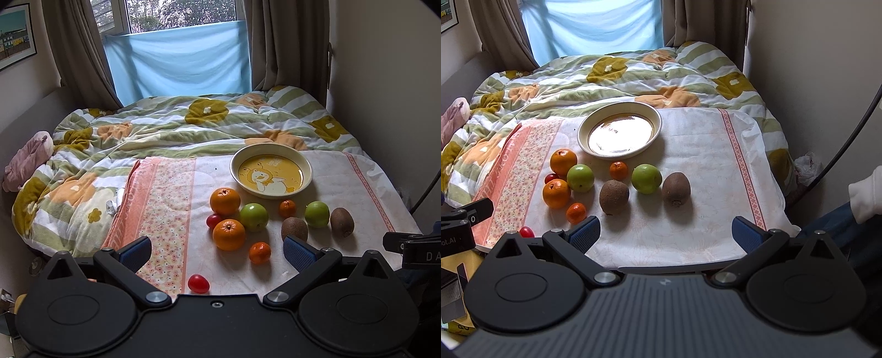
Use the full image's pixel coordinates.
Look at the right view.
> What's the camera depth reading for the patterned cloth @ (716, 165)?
0.422 metres
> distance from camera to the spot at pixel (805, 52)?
0.669 metres
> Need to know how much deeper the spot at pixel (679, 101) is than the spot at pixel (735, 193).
0.478 metres
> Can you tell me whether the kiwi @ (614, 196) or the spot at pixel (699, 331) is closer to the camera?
The spot at pixel (699, 331)
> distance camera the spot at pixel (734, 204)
0.362 metres
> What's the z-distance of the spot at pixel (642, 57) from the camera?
1.210 metres
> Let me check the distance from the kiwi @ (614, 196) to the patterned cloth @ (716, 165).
0.218 metres
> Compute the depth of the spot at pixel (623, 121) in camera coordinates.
0.513 metres
